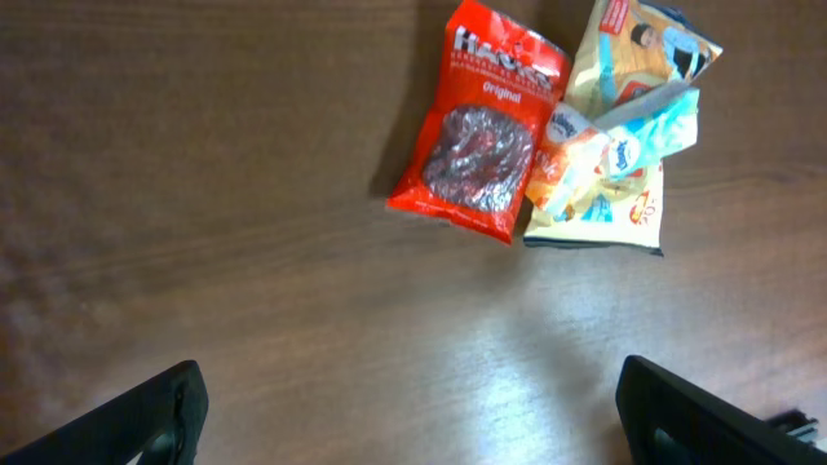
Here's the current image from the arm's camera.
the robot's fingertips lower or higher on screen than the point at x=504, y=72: lower
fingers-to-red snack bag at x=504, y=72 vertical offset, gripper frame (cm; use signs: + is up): +4
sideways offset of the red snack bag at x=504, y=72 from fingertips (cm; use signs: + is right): +7
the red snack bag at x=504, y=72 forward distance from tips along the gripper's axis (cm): 26
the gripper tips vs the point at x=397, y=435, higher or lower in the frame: higher
